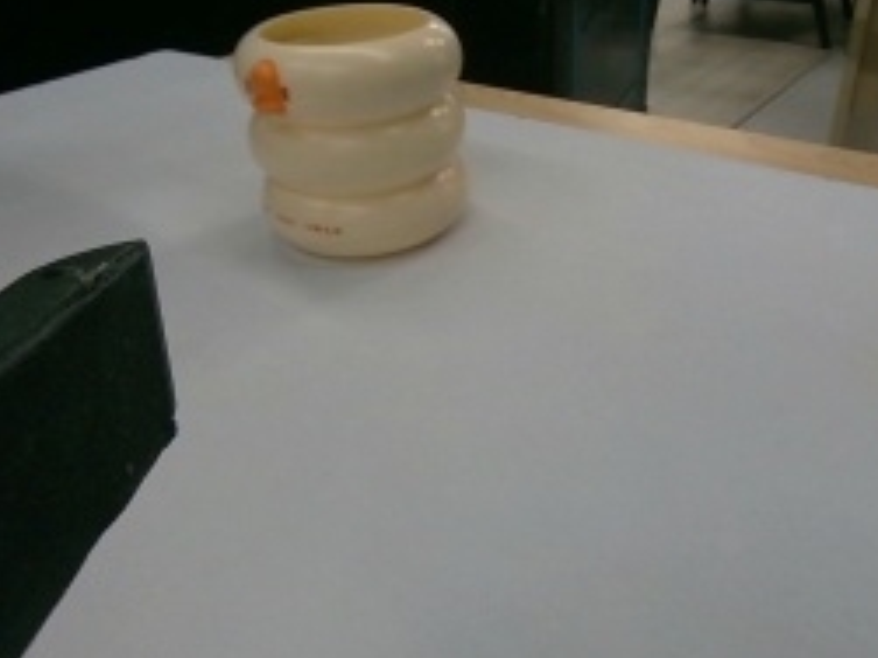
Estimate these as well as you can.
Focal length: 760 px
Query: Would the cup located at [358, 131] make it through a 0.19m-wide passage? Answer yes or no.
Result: Yes.
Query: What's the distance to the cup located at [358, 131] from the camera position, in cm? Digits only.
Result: 32.7
